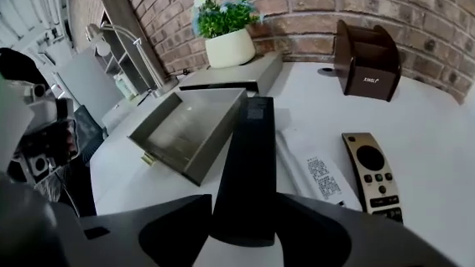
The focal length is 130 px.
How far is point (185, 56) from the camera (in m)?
0.520
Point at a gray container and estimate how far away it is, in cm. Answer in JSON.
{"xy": [185, 133], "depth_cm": 24.2}
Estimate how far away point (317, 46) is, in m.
0.285
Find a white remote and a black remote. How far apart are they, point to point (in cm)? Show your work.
White remote: pixel (315, 168), depth ≈ 11.8 cm
Black remote: pixel (248, 156), depth ≈ 11.1 cm
Offset across the image ≈ 7.1 cm
Depth offset = 11.8 - 11.1 = 0.7 cm
Distance = sqrt(offset across the image^2 + depth offset^2) = sqrt(7.1^2 + 0.7^2) = 7.1 cm
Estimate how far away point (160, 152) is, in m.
0.225
